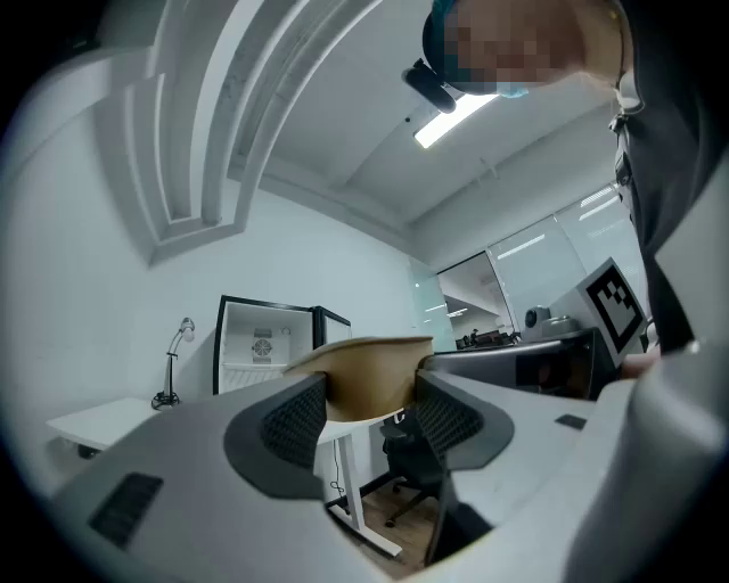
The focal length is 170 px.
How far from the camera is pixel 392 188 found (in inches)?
89.98

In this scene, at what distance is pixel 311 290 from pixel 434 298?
1.951 meters

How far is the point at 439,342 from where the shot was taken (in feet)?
7.221

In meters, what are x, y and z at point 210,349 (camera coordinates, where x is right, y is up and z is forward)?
(-0.811, -0.302, 0.682)

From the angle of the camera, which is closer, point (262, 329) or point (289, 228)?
point (262, 329)

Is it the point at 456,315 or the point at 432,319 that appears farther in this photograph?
the point at 456,315

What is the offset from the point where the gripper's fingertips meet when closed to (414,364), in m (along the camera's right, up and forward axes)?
(0.019, 0.010, -0.016)

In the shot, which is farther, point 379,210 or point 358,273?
point 379,210

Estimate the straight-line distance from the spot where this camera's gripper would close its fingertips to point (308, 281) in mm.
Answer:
1232

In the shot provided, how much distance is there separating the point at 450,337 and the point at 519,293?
1.185m

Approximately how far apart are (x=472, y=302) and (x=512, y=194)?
1797mm

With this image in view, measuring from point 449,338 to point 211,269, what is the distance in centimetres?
283.1

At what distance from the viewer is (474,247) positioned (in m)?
2.247

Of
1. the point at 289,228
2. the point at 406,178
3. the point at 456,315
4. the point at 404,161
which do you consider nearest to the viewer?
the point at 289,228

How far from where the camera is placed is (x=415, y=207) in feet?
8.741

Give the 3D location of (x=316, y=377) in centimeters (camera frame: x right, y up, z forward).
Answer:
(-2.7, -4.7, 8.5)

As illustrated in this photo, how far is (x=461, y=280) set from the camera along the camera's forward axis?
9.187 feet

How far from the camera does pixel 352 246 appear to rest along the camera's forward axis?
5.736 ft

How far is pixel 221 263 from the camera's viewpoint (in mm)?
872

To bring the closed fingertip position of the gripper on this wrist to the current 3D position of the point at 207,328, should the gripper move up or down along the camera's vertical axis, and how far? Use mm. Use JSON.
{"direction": "down", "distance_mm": 147}

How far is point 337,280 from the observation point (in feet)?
4.754

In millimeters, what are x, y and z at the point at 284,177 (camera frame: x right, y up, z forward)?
(-852, 1172, 1480)

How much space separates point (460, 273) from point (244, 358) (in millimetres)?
3156

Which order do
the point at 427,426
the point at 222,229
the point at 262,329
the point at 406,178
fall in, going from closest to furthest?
the point at 427,426 → the point at 262,329 → the point at 222,229 → the point at 406,178

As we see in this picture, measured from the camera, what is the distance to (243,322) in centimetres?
73.8

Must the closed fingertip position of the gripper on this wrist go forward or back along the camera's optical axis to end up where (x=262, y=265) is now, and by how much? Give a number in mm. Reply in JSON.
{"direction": "forward", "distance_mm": 942}

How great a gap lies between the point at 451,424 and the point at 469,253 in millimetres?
2750
